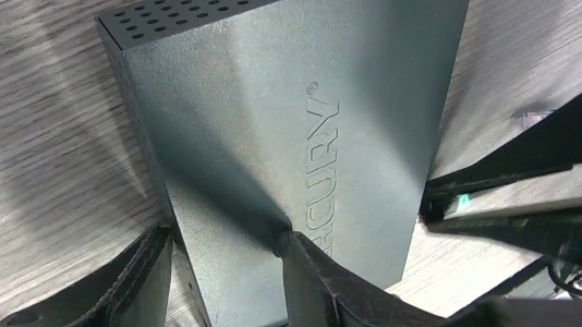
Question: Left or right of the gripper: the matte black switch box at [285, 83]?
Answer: Right

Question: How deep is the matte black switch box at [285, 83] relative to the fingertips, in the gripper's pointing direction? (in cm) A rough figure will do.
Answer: 1 cm

